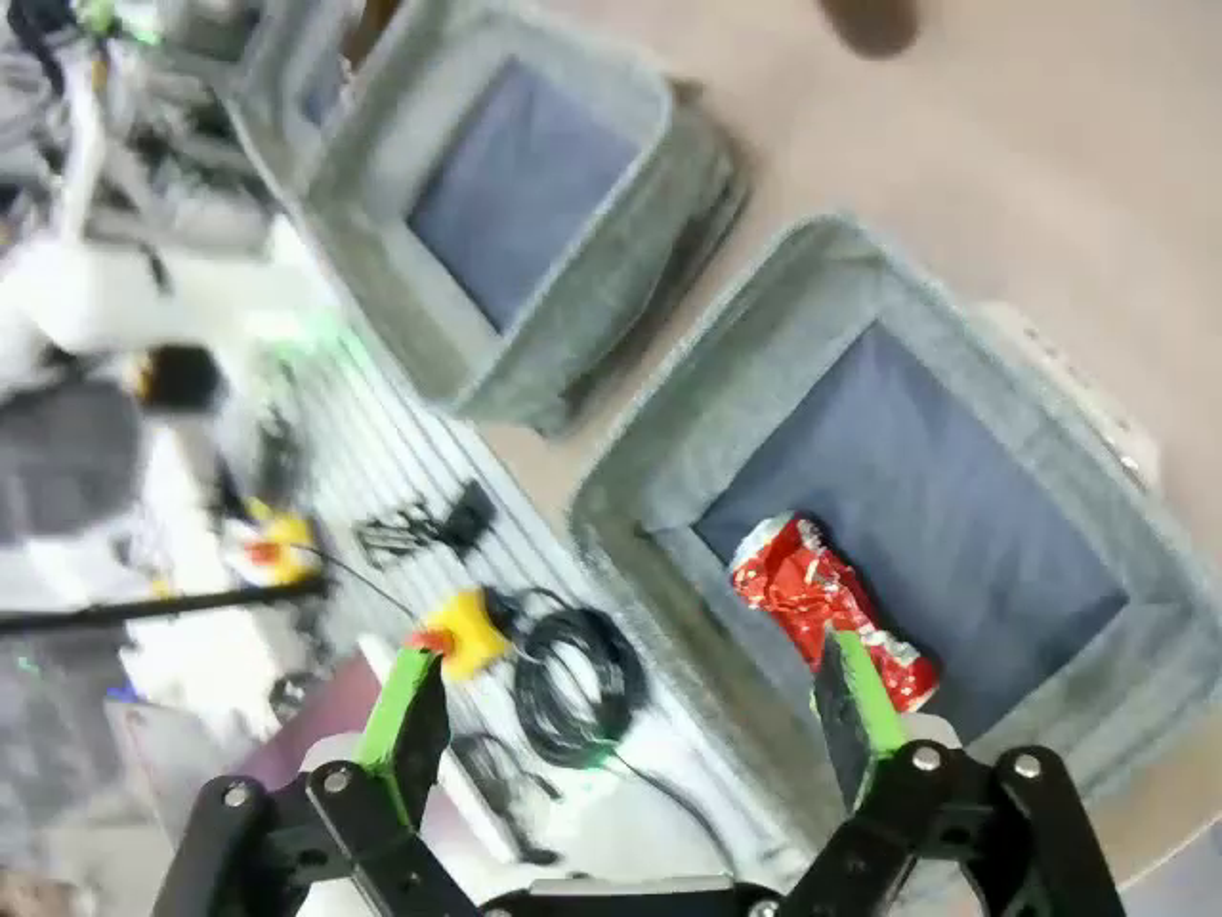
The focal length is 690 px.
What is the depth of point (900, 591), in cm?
34.0
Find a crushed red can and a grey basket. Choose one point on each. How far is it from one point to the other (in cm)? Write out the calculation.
Crushed red can: pixel (787, 574), depth ≈ 34.0 cm
Grey basket: pixel (499, 262), depth ≈ 49.2 cm
Offset in the image plane ≈ 26.8 cm
Depth offset = 49.2 - 34.0 = 15.2 cm
Total distance = √(offset in the image plane² + depth offset²) = √(26.8² + 15.2²) = 30.8 cm
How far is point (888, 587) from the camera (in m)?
0.344
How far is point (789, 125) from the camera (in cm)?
36.8
